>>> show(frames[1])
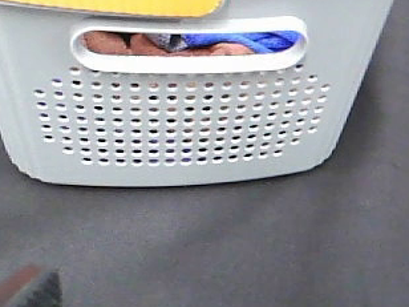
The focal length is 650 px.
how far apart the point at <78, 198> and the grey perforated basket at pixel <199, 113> about 11.4 centimetres
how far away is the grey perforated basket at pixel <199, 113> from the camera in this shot about 38.5 centimetres
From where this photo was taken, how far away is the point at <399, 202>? about 45.7 centimetres
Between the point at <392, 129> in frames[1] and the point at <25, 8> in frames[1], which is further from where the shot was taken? the point at <392, 129> in frames[1]
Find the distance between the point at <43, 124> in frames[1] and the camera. about 39.3 centimetres
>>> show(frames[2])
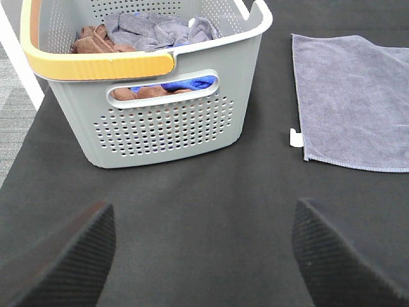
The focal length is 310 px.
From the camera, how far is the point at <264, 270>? about 35.3 centimetres
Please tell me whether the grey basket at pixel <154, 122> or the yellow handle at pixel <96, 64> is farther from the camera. the grey basket
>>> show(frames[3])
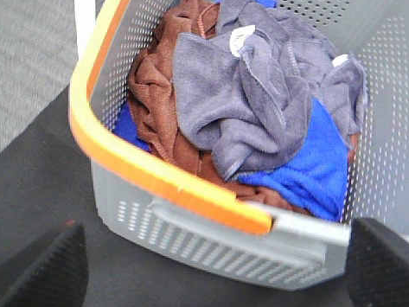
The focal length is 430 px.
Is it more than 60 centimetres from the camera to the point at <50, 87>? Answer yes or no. yes
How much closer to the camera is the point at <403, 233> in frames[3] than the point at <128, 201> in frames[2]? 10.0 centimetres
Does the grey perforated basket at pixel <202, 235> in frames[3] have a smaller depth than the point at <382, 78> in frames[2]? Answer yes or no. yes
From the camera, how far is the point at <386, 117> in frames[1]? about 50.8 centimetres
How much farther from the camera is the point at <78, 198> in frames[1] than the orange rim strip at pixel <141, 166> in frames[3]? 20.6 centimetres
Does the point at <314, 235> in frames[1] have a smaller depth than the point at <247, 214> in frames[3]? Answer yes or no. no
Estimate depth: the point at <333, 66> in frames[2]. about 60.9 centimetres
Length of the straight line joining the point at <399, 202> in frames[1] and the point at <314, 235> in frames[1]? about 7.1 centimetres
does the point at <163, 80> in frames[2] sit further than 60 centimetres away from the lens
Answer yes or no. no
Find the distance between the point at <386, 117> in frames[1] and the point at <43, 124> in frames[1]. about 26.4 centimetres
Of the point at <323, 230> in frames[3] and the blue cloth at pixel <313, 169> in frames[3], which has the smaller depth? the point at <323, 230> in frames[3]
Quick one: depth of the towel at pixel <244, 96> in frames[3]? about 38.8 centimetres
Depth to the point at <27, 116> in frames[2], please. about 146.0 centimetres
